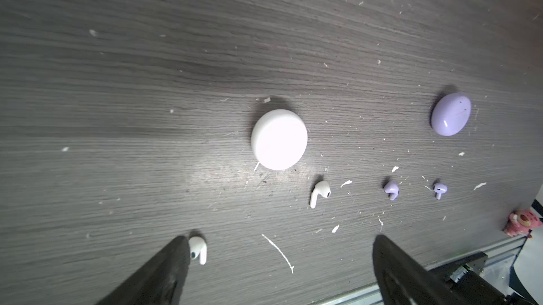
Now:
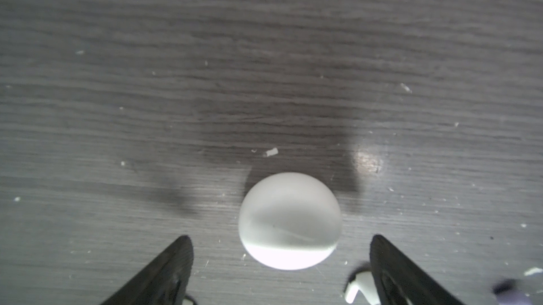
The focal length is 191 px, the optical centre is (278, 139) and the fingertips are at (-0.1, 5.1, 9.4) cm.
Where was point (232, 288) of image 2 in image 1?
[236, 217]
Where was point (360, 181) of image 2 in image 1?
[311, 117]
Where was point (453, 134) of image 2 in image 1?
[347, 88]
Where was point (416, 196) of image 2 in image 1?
[337, 125]
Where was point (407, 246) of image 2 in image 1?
[338, 159]
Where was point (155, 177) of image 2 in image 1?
[193, 120]
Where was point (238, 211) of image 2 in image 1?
[247, 139]
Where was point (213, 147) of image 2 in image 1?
[234, 97]
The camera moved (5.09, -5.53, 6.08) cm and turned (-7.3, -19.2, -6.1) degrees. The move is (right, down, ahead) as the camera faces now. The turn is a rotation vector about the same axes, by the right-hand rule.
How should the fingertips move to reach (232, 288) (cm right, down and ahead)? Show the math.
In image 1: (236, 217)
Lens distortion: small
Without the rotation = (236, 217) rotated by (7.3, 19.2, 6.1) degrees = (295, 187)
Parallax in y = 187 - 288 = -101 px
Pixels from centre = 187 - 139 = 48 px
Depth = (focal length * move down - pixels from centre * move ahead) / parallax = (191 * (-5.53) - 48 * 6.08) / (-101) = (-1056.23 - 291.84) / (-101) = -1348.07 / (-101) = 13.3 cm
Right of the camera ≈ -3.3 cm
Down from the camera ≈ 9.7 cm
Offset = (right, down, depth) - fingertips = (-3.3, 9.7, 13.3) - (-0.1, 5.1, 9.4) = (-3.2, 4.6, 3.9) cm
Between the fingers? no
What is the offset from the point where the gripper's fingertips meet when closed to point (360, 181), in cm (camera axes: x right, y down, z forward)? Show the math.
In image 1: (311, 117)
Lens distortion: small
Without the rotation = (311, 117) rotated by (7.3, 19.2, 6.1) degrees = (390, 95)
Parallax in y = 95 - 181 = -86 px
Pixels from centre = 95 - 139 = -44 px
Depth = (focal length * move down - pixels from centre * move ahead) / parallax = (191 * (-5.53) - (-44) * 6.08) / (-86) = (-1056.23 - (-267.52)) / (-86) = -788.71 / (-86) = 9.2 cm
Right of the camera = (x - centre x) * depth / focal length = (360 - 278) * 9.2 / 191 = 3.9 cm
Down from the camera = (y - centre y) * depth / focal length = (181 - 139) * 9.2 / 191 = 2.0 cm
Offset = (right, down, depth) - fingertips = (3.9, 2.0, 9.2) - (-0.1, 5.1, 9.4) = (4.0, -3.1, -0.2) cm
Between the fingers? no
